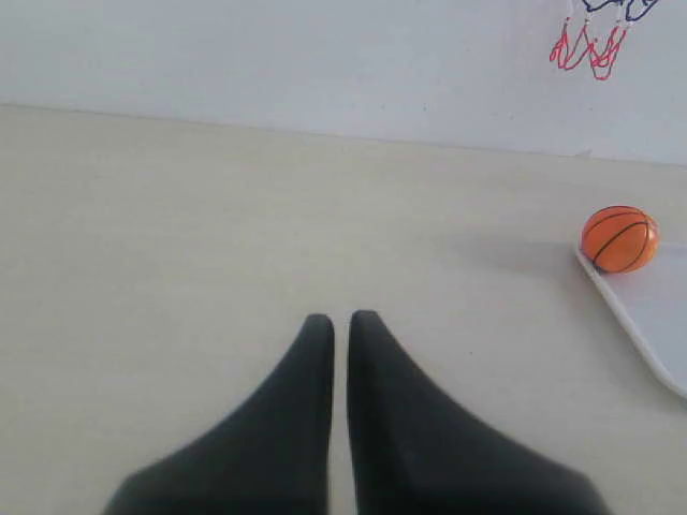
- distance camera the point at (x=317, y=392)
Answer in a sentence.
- The point at (x=317, y=392) has a depth from the camera of 81 millimetres.
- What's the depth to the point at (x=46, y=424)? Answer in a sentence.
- In camera coordinates, the point at (x=46, y=424) has a depth of 298 millimetres.
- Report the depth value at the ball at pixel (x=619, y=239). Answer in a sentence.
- Relative to the camera, the ball at pixel (x=619, y=239) sits at a depth of 449 millimetres.
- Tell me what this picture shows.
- Two dark gripper fingers point over a mostly empty beige surface, with an orange toy basketball by the edge of a grey tray-like object on the right and part of a red, white and blue net hanging above.
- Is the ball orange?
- Yes, the ball is orange with dark lines on it.
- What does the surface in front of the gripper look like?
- It is a plain, smooth, light beige surface.
